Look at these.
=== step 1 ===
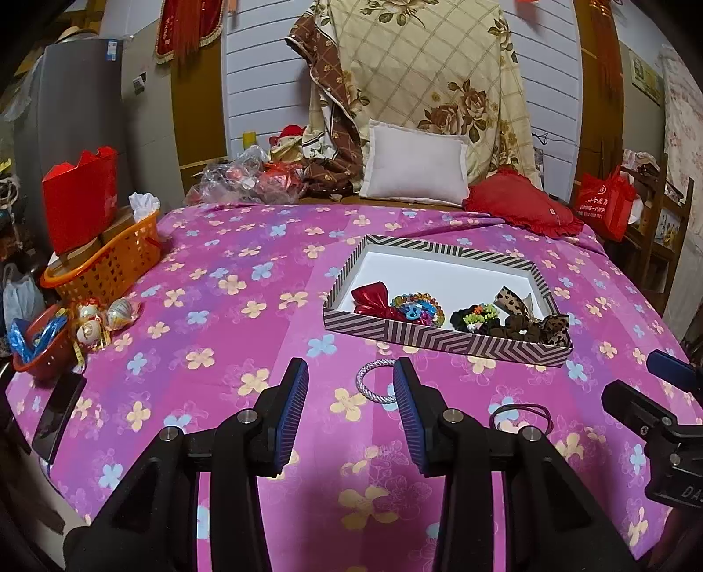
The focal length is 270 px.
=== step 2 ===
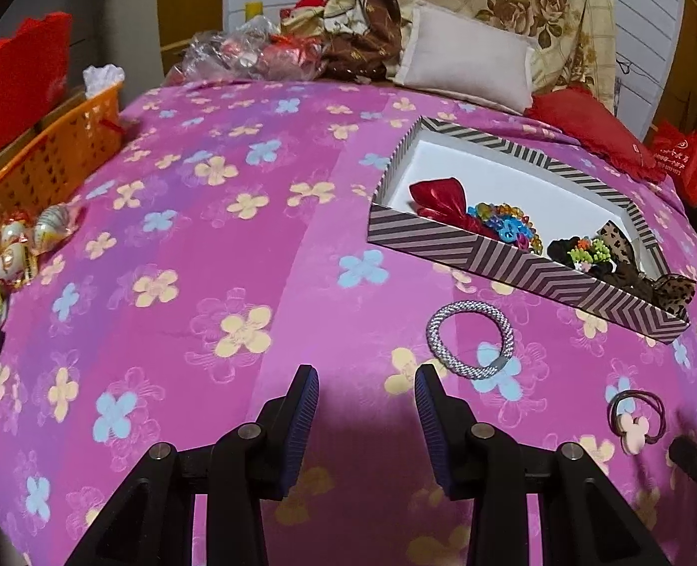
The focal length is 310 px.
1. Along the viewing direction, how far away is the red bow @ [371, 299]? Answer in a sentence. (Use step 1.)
It's 35.6 cm away.
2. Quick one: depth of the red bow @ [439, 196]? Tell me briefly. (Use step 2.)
Close to 24.1 cm.
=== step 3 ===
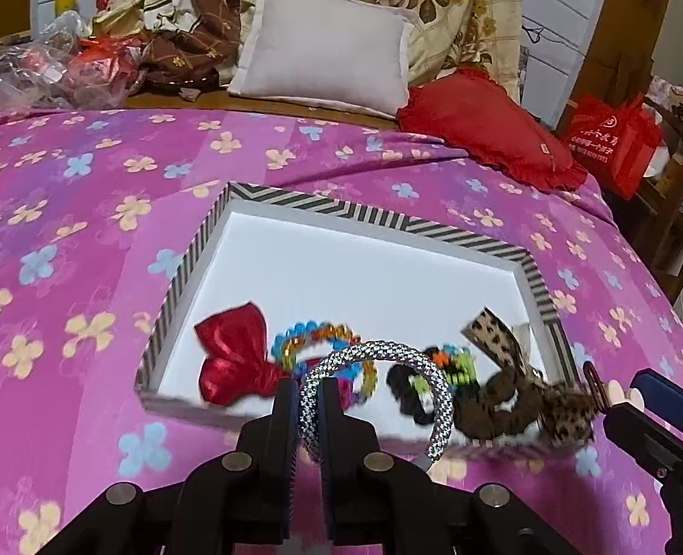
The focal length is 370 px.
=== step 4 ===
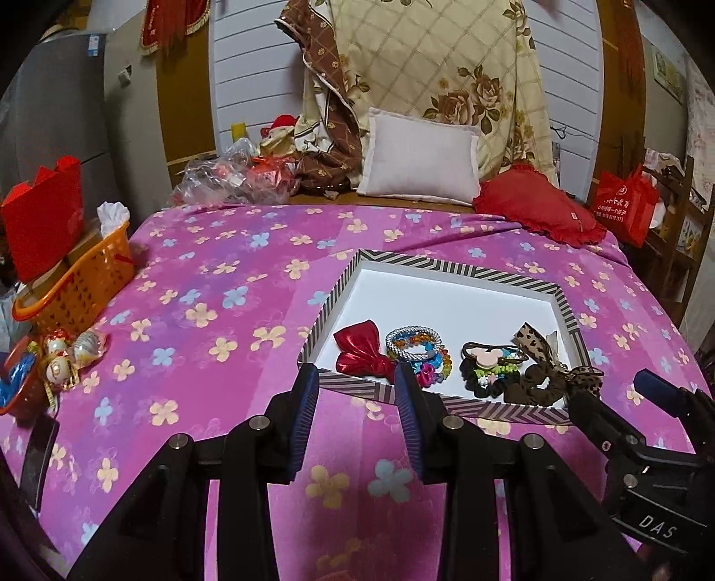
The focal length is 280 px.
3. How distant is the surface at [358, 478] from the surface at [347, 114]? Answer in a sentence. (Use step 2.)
I'd say 46.9 cm.
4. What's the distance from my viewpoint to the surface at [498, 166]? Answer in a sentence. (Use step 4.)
I'd say 83.1 cm.
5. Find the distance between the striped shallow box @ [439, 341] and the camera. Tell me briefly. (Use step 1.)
Close to 29.8 cm.
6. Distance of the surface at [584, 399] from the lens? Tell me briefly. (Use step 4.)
Looks like 9.6 cm.
